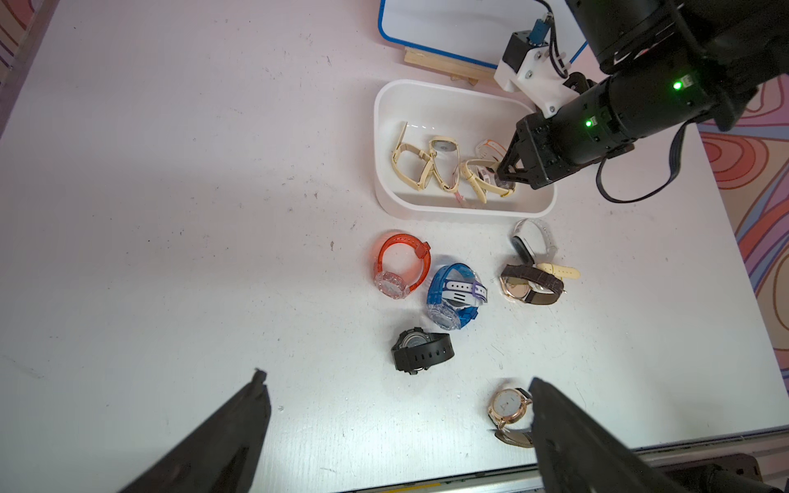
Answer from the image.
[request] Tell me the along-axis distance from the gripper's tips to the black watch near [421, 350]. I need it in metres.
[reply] The along-axis distance from the fingertips to the black watch near [421, 350] works out to 0.134 metres.
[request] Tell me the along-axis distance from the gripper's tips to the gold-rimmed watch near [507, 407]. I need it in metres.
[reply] The along-axis distance from the fingertips to the gold-rimmed watch near [507, 407] works out to 0.135 metres.
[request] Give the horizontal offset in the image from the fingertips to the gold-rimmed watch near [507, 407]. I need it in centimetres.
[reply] The horizontal offset in the image from the tool tip to the gold-rimmed watch near [507, 407] is 12.6 centimetres to the right.
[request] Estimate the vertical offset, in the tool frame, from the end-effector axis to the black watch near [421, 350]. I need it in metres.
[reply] The TCP, moving up or down in the gripper's own frame to center on the black watch near [421, 350], needs to go 0.123 metres down.
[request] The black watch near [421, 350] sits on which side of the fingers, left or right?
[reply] Aligning the TCP with the black watch near [421, 350] requires a shift to the right.
